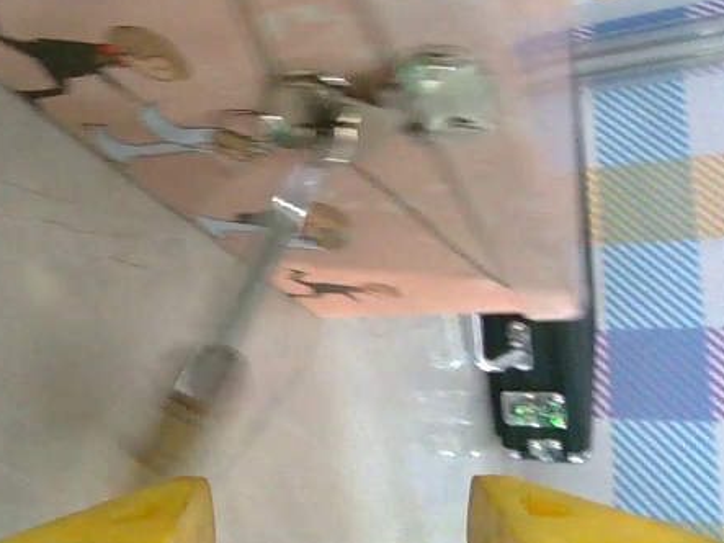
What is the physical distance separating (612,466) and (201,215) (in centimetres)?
57.8

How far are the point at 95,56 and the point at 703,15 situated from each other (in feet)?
2.33

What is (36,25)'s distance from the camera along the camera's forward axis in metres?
0.10

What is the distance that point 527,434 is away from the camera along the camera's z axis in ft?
1.52

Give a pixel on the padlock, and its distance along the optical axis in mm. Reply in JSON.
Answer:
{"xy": [443, 94], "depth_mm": 98}

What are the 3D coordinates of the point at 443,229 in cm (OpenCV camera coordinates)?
(1.8, -0.9, 14.2)

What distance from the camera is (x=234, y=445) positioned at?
17.2 centimetres

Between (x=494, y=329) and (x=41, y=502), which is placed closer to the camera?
(x=41, y=502)

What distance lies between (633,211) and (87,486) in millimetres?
650

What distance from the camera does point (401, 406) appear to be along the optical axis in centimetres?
29.8

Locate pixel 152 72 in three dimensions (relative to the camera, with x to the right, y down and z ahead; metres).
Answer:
(-0.034, -0.032, 0.102)

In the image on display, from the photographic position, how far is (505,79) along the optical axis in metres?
0.10

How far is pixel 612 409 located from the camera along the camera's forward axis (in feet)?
2.08

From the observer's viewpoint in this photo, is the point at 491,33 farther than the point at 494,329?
No

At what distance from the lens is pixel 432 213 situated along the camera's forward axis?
0.446 feet

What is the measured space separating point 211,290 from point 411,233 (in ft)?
0.18

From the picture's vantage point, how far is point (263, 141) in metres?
0.12

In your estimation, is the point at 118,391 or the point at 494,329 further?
the point at 494,329
